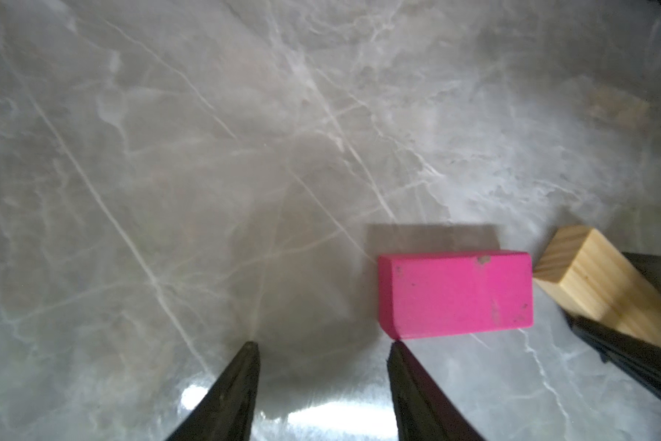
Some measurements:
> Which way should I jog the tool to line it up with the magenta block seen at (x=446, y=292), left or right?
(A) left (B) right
B
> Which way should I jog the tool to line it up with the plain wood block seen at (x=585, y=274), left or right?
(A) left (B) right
B
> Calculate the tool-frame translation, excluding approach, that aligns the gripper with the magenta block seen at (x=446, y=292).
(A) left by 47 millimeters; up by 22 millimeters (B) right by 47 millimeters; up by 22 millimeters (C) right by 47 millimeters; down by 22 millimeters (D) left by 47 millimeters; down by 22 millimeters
B
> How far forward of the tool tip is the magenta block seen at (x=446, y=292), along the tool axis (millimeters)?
9 millimeters
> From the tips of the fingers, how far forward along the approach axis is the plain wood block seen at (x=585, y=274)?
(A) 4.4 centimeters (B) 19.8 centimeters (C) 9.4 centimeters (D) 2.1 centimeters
D
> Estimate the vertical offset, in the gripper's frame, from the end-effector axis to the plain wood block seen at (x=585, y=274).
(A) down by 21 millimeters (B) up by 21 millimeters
B
